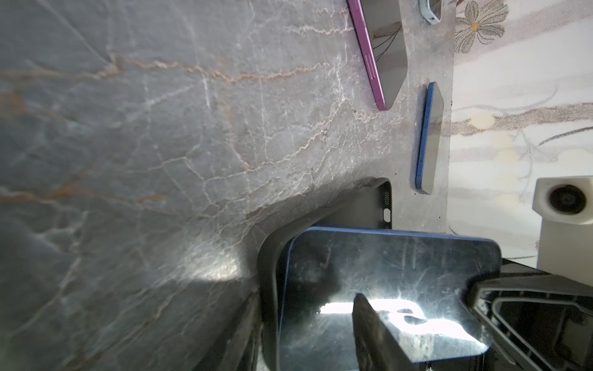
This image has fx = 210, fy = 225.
Looking at the picture, are the fingertips to the right or to the left of the purple-edged phone at <375, 14>?
Answer: left
To end up at the blue-edged phone at <435, 103>, does the purple-edged phone at <375, 14> have to move farther from the camera or closer to it?
Answer: farther
Which way should the gripper move sideways to line up with the blue-edged phone at <435, 103>, left or right?
Answer: right
